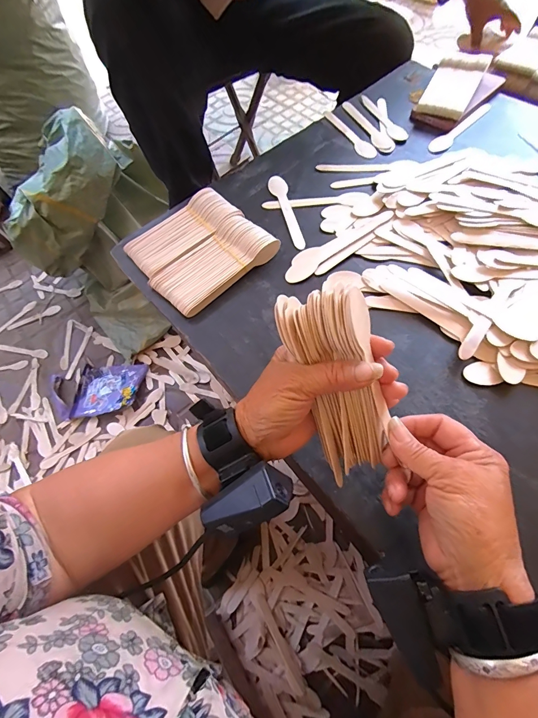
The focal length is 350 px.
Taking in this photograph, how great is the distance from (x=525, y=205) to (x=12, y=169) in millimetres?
1703

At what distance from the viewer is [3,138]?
1262mm

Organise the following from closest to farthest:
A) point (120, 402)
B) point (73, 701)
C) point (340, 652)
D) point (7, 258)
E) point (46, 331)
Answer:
point (73, 701) < point (340, 652) < point (120, 402) < point (46, 331) < point (7, 258)

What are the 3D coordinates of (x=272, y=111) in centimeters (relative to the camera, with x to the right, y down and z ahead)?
(1.6, -108.4, 153.7)

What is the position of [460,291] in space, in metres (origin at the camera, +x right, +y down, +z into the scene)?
(0.236, -0.083, 0.433)

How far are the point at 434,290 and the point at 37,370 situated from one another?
1.052 meters

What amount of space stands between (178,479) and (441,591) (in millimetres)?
204

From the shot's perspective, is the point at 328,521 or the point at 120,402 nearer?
the point at 328,521

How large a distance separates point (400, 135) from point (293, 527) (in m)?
0.779

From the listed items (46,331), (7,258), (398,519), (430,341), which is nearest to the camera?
(398,519)

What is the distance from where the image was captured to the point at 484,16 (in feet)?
2.638

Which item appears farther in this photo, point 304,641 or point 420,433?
point 304,641

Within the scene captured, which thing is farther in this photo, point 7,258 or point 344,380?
point 7,258

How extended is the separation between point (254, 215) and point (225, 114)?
4.391 feet

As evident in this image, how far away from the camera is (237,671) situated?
2.171 feet

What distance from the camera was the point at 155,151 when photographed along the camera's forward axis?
0.608 meters

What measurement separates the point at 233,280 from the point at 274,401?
25.7 cm

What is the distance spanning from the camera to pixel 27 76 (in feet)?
3.806

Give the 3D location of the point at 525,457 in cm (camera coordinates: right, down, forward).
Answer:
(25.5, 9.8, 34.8)

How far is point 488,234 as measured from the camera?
1.506 ft

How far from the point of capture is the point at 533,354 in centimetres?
37.9

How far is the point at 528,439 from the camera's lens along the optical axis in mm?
355

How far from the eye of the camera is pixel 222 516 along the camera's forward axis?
263 millimetres
